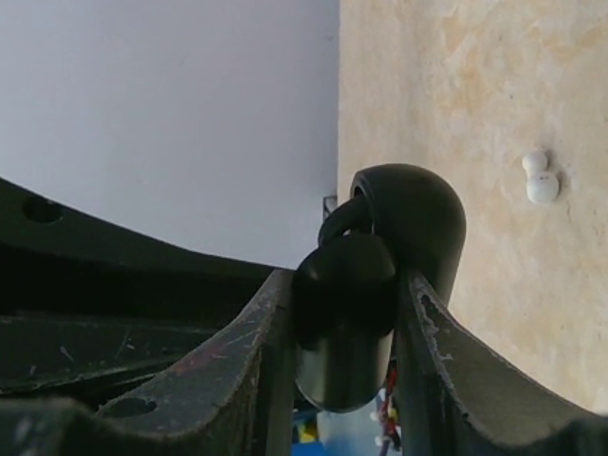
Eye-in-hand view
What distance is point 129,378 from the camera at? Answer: 6.0 inches.
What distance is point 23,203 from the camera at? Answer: 6.4 inches.
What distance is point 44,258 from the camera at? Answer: 6.3 inches.
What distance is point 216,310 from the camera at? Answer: 6.9 inches.
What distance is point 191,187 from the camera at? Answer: 32.2 inches.
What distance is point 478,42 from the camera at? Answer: 14.8 inches.
